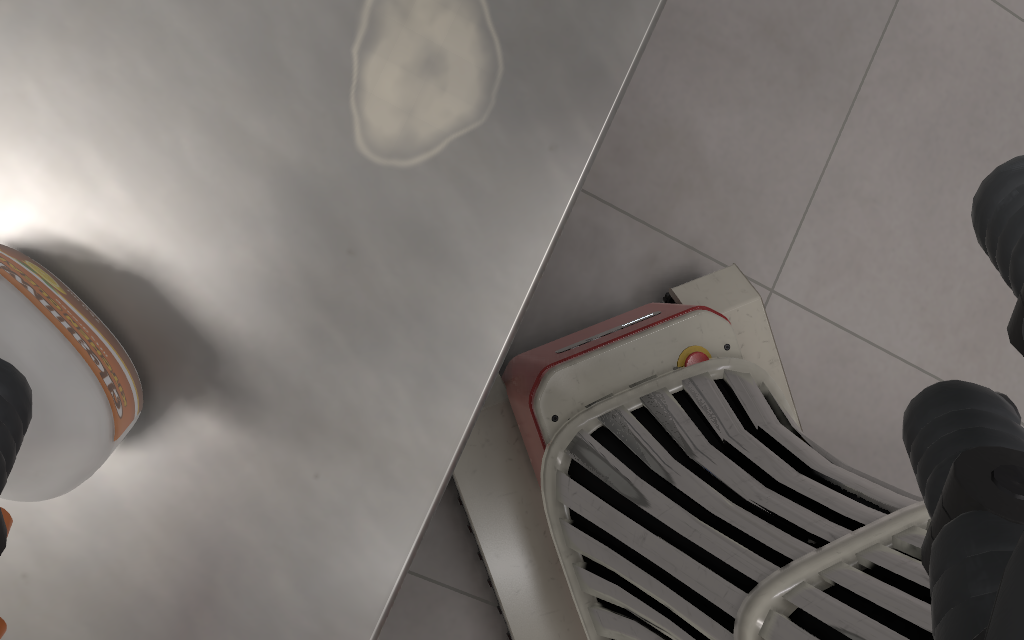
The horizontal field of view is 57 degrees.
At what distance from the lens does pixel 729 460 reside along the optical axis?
3.337 ft

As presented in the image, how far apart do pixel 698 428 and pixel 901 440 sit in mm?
595

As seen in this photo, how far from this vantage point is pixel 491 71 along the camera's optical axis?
1.541 ft

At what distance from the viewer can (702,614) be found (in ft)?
2.798

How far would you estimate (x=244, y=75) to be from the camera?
1.440 feet

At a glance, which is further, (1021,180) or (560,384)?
(560,384)

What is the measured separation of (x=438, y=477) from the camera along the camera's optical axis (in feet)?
1.548

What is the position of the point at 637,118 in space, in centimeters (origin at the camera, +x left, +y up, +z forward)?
(-18.3, 29.3, 138.1)

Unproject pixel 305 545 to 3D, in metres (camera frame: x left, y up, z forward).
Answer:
(0.099, -0.108, 0.456)

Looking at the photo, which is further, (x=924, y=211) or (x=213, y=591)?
(x=924, y=211)

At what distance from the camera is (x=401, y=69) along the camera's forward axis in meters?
0.458

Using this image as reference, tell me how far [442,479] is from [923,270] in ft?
4.164

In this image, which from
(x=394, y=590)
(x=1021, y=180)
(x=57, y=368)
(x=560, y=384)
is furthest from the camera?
(x=560, y=384)

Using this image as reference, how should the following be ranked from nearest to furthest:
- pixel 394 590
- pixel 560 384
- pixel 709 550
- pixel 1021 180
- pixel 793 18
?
pixel 1021 180
pixel 394 590
pixel 709 550
pixel 560 384
pixel 793 18

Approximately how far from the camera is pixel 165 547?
439mm

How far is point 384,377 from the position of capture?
46.2 cm

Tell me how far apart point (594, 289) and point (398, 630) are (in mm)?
554

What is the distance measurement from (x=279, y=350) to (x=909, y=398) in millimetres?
1317

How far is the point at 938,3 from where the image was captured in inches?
59.36

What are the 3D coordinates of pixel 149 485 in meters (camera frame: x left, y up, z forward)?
(0.167, -0.076, 0.436)

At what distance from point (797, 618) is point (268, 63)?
0.600 m

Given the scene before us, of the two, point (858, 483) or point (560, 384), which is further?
point (560, 384)

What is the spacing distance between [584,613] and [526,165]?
0.770 metres
